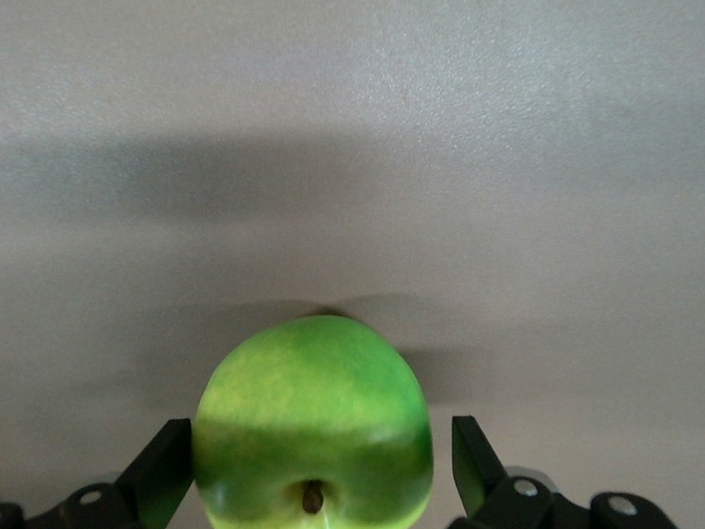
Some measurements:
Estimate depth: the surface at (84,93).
0.158 m
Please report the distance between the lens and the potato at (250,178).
No potato visible
